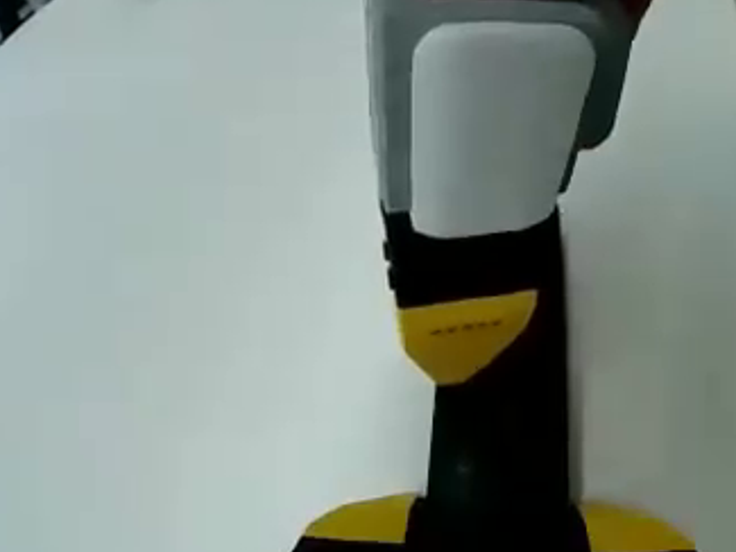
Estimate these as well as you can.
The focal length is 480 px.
depth of the white table at (139, 358) relative to the slim black remote control at (490, 471), how much more
A rough figure will do.

The extra depth of the white table at (139, 358) over the slim black remote control at (490, 471) is 3 inches.

Are the camera and the surface at (263, 16) separated by more than 5.4 inches?

Yes.

The surface at (286, 261) and the surface at (390, 419): which of them is farther from the lens?

Out of the surface at (286, 261) and the surface at (390, 419), the one further from the camera is the surface at (286, 261).

how much deeper in the frame is the surface at (293, 80) than the surface at (569, 283)
A rough figure will do.

The range offset of the surface at (293, 80) beyond the surface at (569, 283) is 4 inches.

